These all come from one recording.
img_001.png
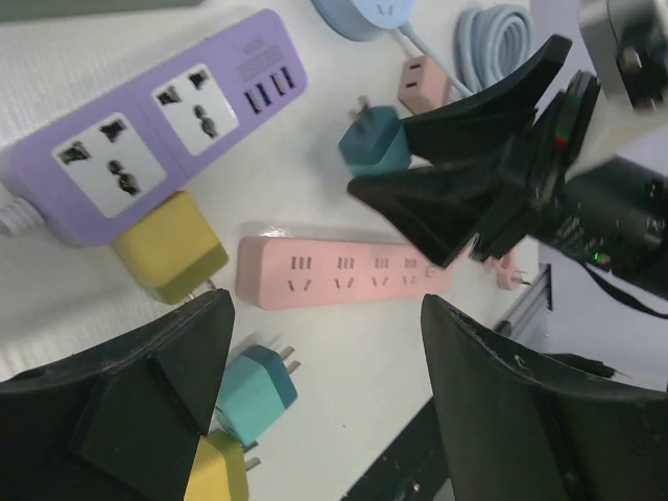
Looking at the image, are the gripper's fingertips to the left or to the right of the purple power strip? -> right
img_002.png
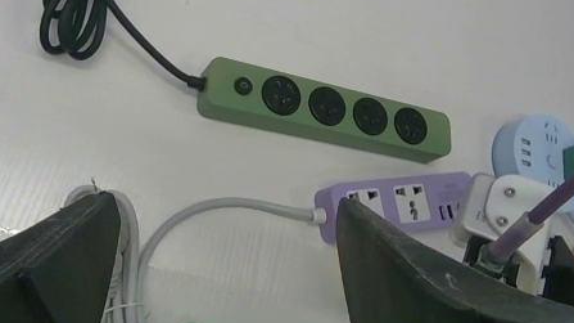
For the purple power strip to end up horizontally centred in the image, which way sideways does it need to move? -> left
